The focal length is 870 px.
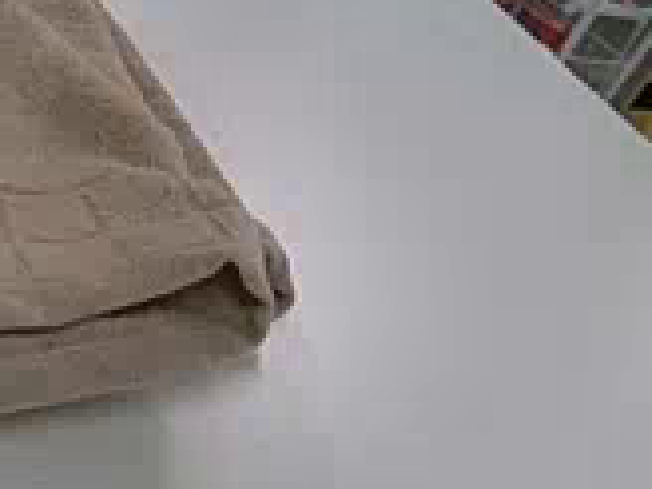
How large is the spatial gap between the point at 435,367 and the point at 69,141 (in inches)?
6.14

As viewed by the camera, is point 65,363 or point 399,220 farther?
point 399,220

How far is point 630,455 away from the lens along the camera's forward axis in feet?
1.10

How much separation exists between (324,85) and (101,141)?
0.592 ft

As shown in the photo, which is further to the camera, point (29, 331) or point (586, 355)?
point (586, 355)

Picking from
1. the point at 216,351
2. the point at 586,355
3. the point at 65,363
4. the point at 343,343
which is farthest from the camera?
the point at 586,355

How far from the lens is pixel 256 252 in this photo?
0.888 feet

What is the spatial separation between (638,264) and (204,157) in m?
0.24

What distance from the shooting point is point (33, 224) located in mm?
262

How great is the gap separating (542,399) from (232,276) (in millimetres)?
137

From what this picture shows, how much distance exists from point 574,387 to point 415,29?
0.963 feet

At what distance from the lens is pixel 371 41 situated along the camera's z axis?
1.723ft

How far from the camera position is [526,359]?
35.2cm

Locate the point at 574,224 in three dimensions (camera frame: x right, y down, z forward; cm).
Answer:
(12.3, -1.0, 45.8)

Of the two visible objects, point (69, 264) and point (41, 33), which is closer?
point (69, 264)

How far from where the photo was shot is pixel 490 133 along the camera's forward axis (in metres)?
0.50

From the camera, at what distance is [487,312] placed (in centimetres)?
36.6

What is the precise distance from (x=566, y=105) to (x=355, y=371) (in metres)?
0.33

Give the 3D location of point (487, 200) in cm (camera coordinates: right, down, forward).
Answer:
(7.6, -2.1, 43.7)

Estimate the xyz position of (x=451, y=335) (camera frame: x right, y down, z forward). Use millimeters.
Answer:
(47, 36, 343)

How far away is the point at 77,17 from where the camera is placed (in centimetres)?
35.4

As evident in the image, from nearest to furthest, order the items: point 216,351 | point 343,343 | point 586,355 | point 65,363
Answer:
point 65,363
point 216,351
point 343,343
point 586,355

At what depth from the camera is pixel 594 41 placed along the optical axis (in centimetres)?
205.2
